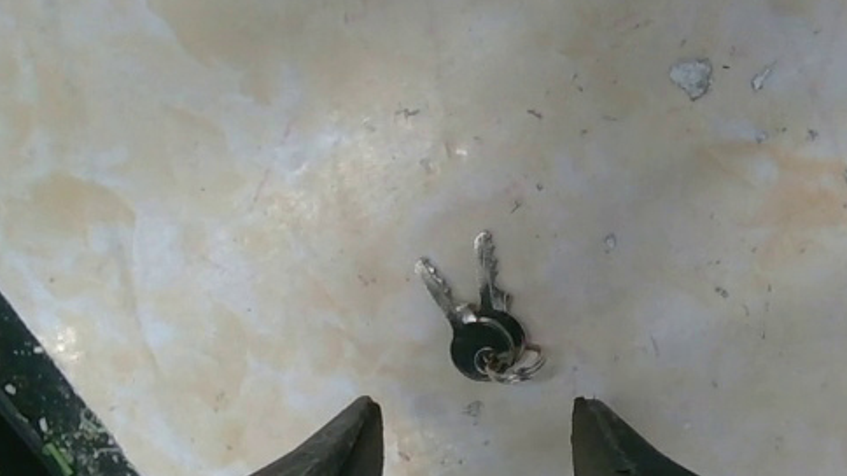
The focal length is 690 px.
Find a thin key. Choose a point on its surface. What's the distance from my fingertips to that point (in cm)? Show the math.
Where the fingertips would meet: pixel (481, 410), depth ≈ 14.9 cm
Thin key: pixel (492, 298), depth ≈ 16.0 cm
Forward = object depth − fingertip depth = 16.0 − 14.9 = 1.1 cm
Right of the fingertips ≈ 0.2 cm
Down from the fingertips ≈ -2.5 cm
Total distance = √(forward² + right² + down²) = √(1.1² + 0.2² + (-2.5)²) = 2.7 cm
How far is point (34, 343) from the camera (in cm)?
17.4
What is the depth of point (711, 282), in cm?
15.8
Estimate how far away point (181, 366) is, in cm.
16.7
